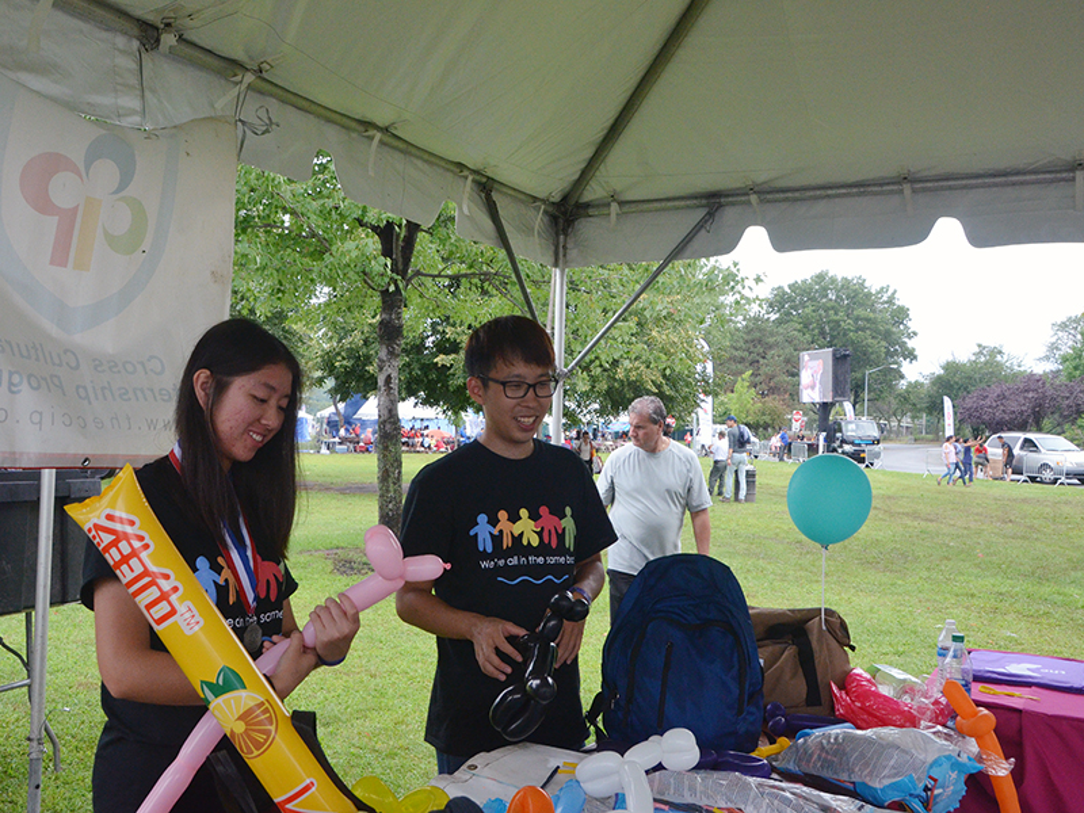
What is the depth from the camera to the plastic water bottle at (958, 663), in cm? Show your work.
Opposite edges: (963, 634), (966, 693)
Physical span across the line of sight ~ 18.7 cm
Span in pixels = sqrt((966 - 963)**2 + (693 - 634)**2) = 59 px
Focal length ~ 780 px
Depth = focal length * physical span / span in pixels = 780 * 18.7 / 59 = 247.2 cm
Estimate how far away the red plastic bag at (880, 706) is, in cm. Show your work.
Opposite edges: (830, 683), (947, 722)
Physical span across the line of sight ~ 37.0 cm
Span in pixels = sqrt((947 - 830)**2 + (722 - 683)**2) = 123 px
Depth = focal length * physical span / span in pixels = 780 * 37.0 / 123 = 234.6 cm
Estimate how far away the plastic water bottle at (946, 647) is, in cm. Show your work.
Opposite edges: (954, 620), (937, 666)
Physical span across the line of sight ~ 15.9 cm
Span in pixels = sqrt((954 - 937)**2 + (666 - 620)**2) = 49 px
Depth = focal length * physical span / span in pixels = 780 * 15.9 / 49 = 253.1 cm
